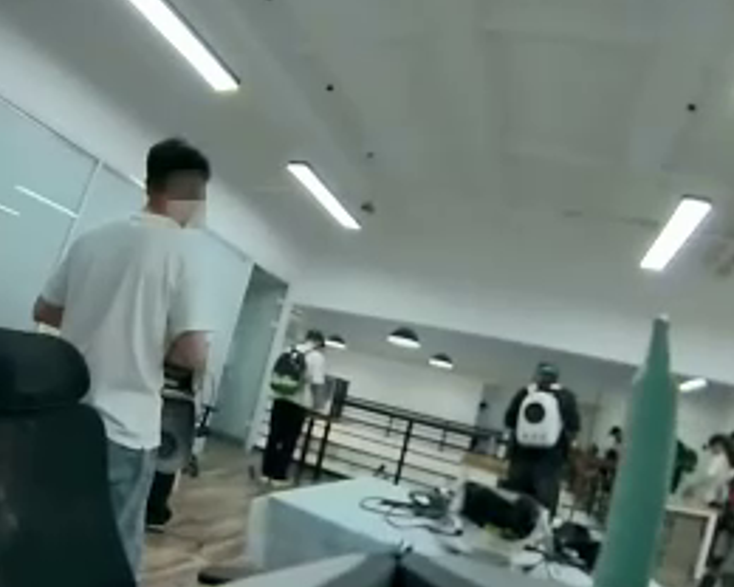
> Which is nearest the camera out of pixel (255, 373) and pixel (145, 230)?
pixel (145, 230)
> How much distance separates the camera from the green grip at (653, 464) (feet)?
0.4 feet
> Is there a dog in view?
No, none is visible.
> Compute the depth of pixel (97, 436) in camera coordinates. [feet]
2.9 feet
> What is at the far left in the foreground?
It is the back and headrest of a black chair.
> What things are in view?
People, backpacks, a black chair, a table with cables, ceiling lights, a railing, glass panels, a green pointed object
